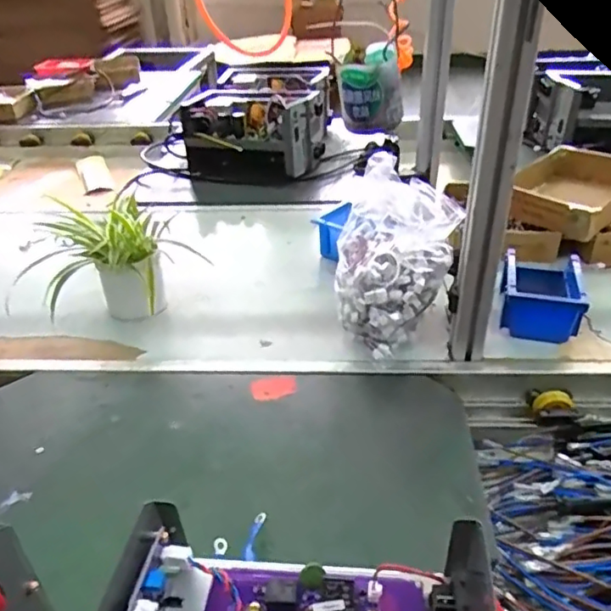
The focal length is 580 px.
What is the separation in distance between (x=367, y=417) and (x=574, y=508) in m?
0.242

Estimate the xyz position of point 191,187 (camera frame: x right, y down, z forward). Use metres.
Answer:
(-0.268, -0.277, 1.352)

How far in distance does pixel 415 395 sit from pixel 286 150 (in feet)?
2.358

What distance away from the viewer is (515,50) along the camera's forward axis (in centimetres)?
54.5

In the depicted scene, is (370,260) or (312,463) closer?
(312,463)

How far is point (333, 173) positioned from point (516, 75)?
748mm

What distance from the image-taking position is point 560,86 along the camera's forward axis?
4.284 ft

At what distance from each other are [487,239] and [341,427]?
0.915ft

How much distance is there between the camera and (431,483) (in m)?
0.611

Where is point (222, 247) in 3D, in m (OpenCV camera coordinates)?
(-0.199, -0.140, 1.384)

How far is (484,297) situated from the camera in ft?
2.352

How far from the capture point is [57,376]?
30.88 inches

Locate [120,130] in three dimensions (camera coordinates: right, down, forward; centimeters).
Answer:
(-54.0, -51.3, 168.7)

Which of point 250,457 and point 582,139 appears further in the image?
point 582,139

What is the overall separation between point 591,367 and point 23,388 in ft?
2.454

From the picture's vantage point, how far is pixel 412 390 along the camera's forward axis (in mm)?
718

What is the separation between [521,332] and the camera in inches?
30.97

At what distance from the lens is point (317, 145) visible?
1298mm

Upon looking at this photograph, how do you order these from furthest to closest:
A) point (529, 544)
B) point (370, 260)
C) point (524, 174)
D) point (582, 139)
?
point (582, 139), point (524, 174), point (370, 260), point (529, 544)

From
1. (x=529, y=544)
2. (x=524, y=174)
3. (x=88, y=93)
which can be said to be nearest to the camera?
(x=529, y=544)

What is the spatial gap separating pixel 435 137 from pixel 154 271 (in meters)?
0.572

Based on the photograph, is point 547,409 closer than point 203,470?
No

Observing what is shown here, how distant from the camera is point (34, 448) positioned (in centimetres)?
67.4
